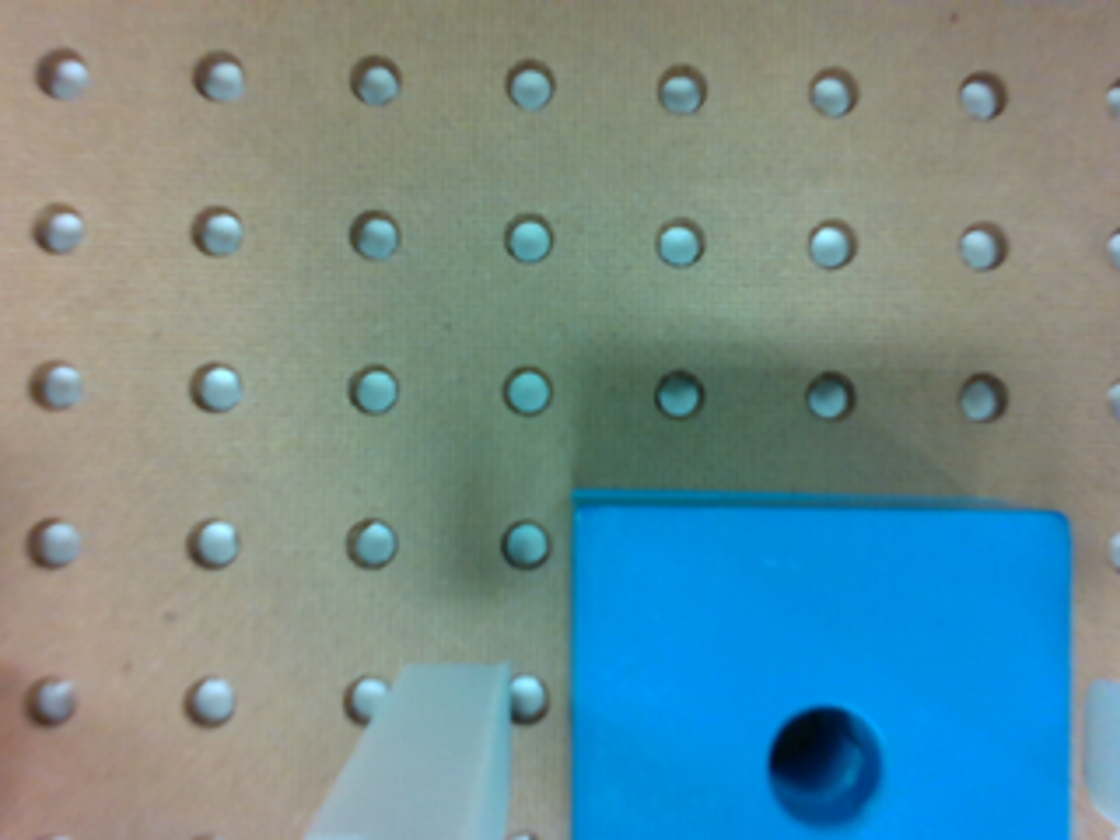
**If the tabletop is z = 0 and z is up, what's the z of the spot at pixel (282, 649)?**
0.0 centimeters.

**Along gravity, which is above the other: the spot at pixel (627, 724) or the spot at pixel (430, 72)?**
The spot at pixel (627, 724).

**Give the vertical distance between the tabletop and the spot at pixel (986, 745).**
3.0 centimeters.

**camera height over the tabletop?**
17.7 centimeters.

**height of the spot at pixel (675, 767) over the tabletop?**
3.1 centimeters.

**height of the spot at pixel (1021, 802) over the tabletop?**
3.0 centimeters.

